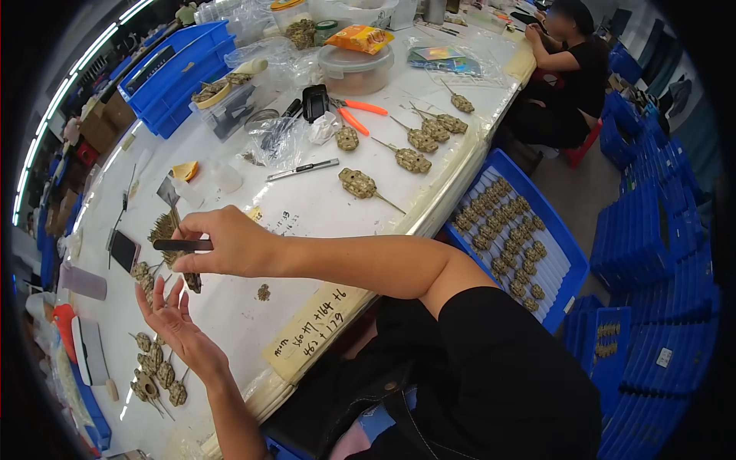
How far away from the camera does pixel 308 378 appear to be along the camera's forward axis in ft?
1.388

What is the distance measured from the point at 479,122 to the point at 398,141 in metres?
0.197

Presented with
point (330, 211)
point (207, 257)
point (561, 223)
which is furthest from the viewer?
point (561, 223)

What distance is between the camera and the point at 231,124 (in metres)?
0.414

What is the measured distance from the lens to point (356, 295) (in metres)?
0.312

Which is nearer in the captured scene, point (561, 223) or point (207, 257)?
point (207, 257)

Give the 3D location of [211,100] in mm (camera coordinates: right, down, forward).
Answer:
(-329, -266, 342)

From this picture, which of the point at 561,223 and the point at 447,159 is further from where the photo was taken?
the point at 561,223

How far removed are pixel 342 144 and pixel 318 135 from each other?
0.051m

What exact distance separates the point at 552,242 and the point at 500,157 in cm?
35.2

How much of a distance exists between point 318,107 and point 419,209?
305mm

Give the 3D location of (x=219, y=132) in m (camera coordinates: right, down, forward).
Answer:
(-0.335, -0.216, 0.406)

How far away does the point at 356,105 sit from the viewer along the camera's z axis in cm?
43.3

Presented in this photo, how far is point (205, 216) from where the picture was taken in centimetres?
17.6

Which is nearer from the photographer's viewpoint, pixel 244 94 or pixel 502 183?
pixel 244 94

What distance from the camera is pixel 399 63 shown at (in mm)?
504

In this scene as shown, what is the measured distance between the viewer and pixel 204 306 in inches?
12.08

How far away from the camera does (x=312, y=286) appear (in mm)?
320

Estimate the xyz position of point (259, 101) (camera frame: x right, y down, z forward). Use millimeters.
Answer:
(-253, -292, 430)

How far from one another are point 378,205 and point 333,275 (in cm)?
16.2

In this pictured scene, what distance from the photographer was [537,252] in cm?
61.6

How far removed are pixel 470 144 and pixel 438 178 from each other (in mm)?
109

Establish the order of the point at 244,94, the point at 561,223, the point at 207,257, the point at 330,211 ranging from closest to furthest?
the point at 207,257 < the point at 330,211 < the point at 244,94 < the point at 561,223
